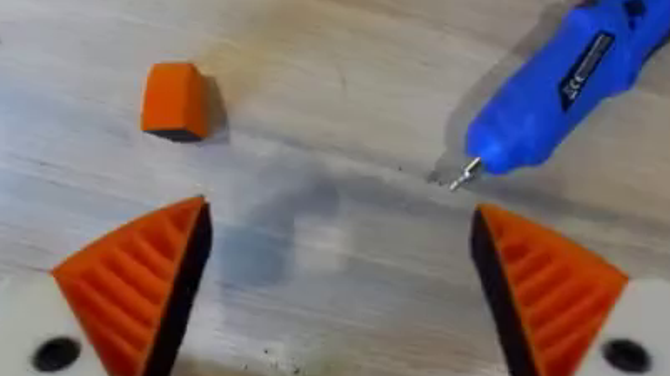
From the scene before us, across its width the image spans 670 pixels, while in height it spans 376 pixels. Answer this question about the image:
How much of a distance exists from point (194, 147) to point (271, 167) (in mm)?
47

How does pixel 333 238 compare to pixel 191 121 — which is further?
pixel 333 238

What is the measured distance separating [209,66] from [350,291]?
0.518 feet

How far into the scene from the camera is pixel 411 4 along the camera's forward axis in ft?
1.219

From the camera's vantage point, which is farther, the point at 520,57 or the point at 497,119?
the point at 520,57

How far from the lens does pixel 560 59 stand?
339mm

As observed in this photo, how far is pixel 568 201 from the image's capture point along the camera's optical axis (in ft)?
1.246

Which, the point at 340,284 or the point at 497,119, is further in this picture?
the point at 340,284

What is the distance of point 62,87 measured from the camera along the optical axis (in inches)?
13.95

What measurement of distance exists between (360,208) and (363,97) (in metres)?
0.066

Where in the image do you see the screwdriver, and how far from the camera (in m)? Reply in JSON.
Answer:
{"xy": [600, 47], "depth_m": 0.338}

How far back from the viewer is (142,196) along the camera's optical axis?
35.8cm

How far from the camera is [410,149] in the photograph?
1.219 ft

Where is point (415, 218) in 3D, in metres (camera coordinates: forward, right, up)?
(0.372, 0.049, -0.018)

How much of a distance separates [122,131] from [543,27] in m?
0.260

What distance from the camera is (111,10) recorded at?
1.169 ft

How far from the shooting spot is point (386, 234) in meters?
0.370

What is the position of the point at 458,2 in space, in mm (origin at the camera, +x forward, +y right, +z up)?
(374, 74, 112)
